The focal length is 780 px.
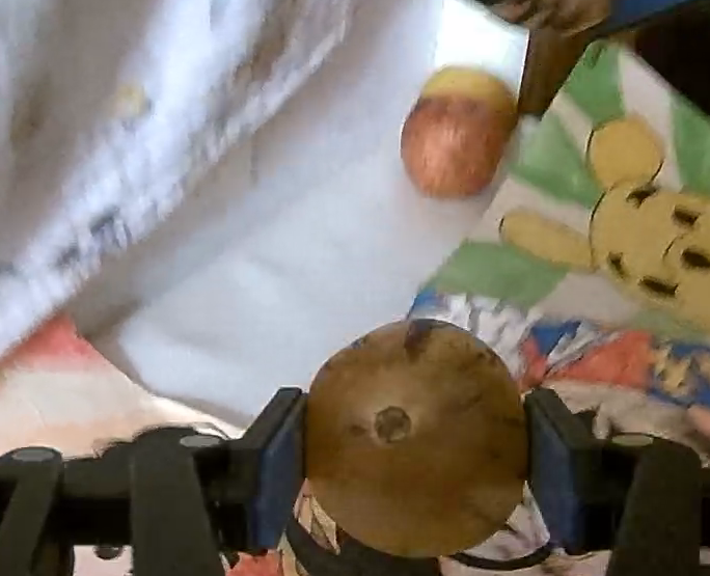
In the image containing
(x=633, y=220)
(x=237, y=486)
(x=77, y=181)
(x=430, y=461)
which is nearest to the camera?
(x=237, y=486)

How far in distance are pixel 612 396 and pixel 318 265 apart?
163 millimetres

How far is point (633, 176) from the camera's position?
47.5cm

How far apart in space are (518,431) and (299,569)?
14.6cm

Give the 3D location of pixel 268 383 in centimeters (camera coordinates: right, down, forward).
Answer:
(-3.7, 4.1, 33.0)

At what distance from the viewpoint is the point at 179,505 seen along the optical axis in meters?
0.085

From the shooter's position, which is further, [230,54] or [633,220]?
[633,220]

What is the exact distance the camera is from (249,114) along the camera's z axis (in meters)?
0.335

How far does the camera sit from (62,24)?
0.228m

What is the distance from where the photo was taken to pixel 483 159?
1.485ft

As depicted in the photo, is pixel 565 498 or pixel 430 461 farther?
pixel 430 461

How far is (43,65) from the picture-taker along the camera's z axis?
0.227 m

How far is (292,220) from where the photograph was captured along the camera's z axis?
1.394 feet

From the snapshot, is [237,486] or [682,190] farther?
[682,190]

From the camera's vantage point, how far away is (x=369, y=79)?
18.64 inches

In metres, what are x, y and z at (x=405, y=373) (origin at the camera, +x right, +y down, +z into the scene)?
(0.009, 0.015, 0.136)

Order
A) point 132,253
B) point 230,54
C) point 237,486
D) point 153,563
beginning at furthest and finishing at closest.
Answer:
1. point 132,253
2. point 230,54
3. point 237,486
4. point 153,563

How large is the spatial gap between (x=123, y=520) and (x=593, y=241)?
0.388 metres

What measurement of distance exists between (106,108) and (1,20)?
0.245 feet

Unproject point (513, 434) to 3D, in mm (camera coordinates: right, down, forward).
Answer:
(27, 26, 132)

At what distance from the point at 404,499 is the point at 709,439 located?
22.3 centimetres

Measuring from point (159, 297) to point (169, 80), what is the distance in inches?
4.51

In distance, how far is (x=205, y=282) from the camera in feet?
1.231
